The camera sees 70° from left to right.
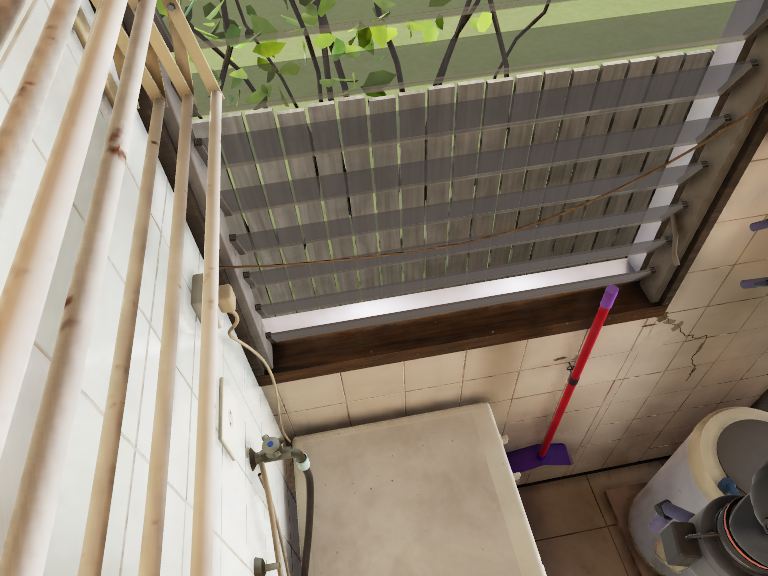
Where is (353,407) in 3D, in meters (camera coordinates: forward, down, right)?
(1.414, 0.306, -0.078)

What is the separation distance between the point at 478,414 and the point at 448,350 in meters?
0.276

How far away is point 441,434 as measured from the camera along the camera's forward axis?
4.621 ft

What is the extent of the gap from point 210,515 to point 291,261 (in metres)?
1.886

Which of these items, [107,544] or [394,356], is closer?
[107,544]

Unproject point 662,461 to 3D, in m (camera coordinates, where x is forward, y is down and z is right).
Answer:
(2.134, 0.670, 1.075)

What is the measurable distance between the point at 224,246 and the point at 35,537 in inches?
30.48

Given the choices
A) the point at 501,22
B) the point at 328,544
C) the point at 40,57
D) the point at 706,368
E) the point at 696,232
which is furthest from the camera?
the point at 501,22

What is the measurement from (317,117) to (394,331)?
813mm

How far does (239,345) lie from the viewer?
1.102 metres

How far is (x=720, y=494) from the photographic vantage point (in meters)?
1.421

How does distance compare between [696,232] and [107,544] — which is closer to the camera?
[107,544]

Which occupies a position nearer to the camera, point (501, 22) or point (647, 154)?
point (647, 154)

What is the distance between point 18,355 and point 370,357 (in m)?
1.071

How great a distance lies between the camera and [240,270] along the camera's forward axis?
1012 millimetres

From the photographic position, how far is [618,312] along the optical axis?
4.170 feet

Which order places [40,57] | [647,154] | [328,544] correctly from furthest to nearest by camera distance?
1. [647,154]
2. [328,544]
3. [40,57]

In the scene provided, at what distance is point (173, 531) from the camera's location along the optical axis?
0.592 meters

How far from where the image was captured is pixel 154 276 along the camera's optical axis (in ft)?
2.187

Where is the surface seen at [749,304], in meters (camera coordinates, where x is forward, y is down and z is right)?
(1.366, 0.041, 0.903)

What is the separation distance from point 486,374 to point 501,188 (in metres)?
0.924

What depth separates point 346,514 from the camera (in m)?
1.293

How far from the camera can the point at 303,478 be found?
53.29 inches
